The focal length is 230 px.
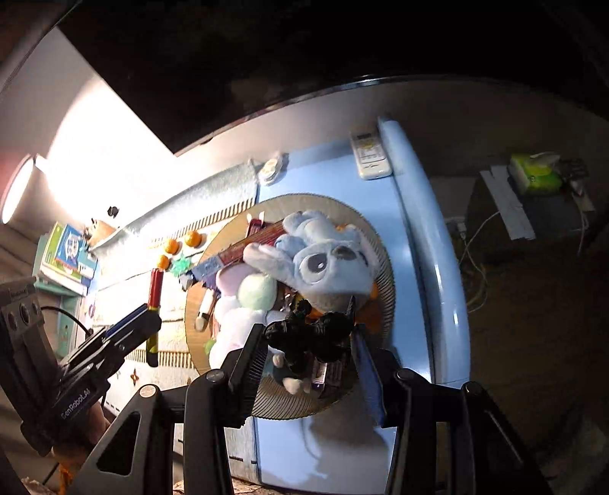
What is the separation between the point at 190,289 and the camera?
304 mm

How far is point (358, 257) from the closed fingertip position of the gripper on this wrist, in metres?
0.09

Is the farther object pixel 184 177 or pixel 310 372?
pixel 184 177

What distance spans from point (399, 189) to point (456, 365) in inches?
10.49

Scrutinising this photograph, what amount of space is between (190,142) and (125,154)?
0.911 feet

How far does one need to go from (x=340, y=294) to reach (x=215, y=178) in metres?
0.43

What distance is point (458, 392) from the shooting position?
0.204 feet

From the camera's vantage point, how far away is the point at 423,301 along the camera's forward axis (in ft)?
0.85

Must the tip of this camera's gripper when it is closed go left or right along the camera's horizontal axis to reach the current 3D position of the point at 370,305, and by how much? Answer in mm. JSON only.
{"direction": "right", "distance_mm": 59}

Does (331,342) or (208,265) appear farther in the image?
(208,265)

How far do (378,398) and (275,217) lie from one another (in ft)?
0.90

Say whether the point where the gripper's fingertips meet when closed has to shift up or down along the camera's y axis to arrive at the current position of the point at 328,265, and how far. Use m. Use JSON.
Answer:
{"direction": "up", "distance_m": 0.040}

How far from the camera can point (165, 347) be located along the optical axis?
379mm

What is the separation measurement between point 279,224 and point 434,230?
0.17m

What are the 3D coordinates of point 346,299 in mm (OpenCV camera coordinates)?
(33, 25, 188)

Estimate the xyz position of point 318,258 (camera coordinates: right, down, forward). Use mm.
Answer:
(10, -9, 194)

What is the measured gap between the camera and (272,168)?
1.416 feet

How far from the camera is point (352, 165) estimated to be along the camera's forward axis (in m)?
0.38

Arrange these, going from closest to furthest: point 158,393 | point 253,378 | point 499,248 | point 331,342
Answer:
point 158,393, point 253,378, point 331,342, point 499,248

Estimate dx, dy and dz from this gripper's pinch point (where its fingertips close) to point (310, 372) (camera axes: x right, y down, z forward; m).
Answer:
(0.003, 0.061, 0.078)

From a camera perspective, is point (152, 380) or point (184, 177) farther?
point (184, 177)

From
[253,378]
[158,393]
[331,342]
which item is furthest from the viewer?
[331,342]

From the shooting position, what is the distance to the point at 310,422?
0.813 ft

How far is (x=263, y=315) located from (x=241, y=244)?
3.57 inches

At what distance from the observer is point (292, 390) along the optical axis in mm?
186

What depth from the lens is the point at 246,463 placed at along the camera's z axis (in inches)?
9.51

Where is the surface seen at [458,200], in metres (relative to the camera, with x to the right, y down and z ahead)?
(0.433, -0.196, 0.542)
